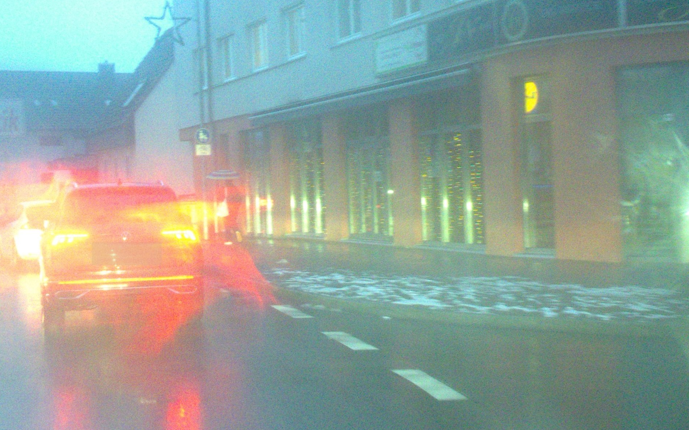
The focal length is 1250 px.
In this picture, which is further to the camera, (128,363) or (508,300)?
(508,300)

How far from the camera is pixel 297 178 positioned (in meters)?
31.4

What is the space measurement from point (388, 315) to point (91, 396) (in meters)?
3.79

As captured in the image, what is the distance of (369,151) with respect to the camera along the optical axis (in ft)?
88.3

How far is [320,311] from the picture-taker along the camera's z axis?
15617 millimetres

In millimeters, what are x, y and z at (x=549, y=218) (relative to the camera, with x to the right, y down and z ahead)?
(3341, 64, 20331)

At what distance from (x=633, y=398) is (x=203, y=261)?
8.04m

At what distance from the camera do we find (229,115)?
36.9 meters

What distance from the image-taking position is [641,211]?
63.2ft

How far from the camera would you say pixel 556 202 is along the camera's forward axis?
1948 cm

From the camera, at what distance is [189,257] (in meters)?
13.3

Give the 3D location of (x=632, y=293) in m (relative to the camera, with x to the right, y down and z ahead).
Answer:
(3.60, 0.98, 15.60)

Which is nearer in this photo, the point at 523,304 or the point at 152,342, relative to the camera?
the point at 152,342

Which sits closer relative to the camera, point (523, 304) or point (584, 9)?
point (523, 304)

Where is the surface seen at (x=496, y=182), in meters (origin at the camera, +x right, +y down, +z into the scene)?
(2.55, -0.55, 20.97)

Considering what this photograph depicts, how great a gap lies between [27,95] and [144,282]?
54260 millimetres

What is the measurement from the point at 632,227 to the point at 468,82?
435cm

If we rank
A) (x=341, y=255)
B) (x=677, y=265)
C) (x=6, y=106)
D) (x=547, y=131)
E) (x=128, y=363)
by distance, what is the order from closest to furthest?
(x=128, y=363)
(x=677, y=265)
(x=547, y=131)
(x=341, y=255)
(x=6, y=106)

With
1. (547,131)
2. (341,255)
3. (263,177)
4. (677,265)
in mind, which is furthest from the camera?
(263,177)

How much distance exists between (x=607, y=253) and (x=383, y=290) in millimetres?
4161

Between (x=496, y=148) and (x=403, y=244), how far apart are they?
4.42 m

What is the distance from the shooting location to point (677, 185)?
1816 centimetres

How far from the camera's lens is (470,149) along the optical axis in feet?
72.5
